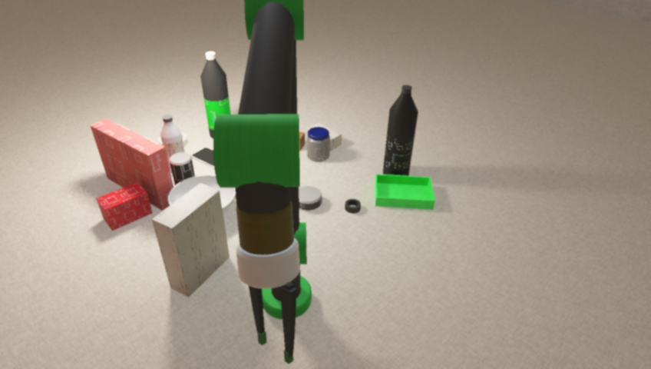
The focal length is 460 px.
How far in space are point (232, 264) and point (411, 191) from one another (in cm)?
60.5

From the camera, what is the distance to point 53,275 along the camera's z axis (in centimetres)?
114.0

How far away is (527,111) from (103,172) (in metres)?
1.65

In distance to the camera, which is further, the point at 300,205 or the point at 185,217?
the point at 300,205

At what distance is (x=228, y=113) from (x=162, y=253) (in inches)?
28.98

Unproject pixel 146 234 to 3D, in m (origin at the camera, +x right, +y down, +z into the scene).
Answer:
(-0.499, 0.138, 1.268)

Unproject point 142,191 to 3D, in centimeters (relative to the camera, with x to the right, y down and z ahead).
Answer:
(-52.2, 2.1, 129.7)

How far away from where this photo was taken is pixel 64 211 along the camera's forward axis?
1342 millimetres

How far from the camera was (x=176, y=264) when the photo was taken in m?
1.03

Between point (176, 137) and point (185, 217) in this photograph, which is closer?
point (185, 217)

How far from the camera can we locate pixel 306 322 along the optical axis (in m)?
1.04

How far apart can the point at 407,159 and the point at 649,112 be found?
4.013 ft

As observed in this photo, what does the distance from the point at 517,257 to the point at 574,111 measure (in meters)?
1.01

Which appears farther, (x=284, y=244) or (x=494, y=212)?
(x=494, y=212)

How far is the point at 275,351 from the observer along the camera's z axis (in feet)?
3.21

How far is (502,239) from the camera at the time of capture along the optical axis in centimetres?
127.4

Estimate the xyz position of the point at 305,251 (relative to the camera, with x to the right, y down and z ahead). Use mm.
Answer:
(-42, 139, 940)

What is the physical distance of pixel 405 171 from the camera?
147.6 cm

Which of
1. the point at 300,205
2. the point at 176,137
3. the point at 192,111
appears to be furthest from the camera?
the point at 192,111

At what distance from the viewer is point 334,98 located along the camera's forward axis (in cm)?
197.9

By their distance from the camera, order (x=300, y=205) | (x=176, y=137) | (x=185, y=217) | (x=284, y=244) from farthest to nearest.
(x=176, y=137) → (x=300, y=205) → (x=185, y=217) → (x=284, y=244)

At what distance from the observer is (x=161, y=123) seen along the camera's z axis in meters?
1.78

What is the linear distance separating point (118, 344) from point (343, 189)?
76.1 centimetres
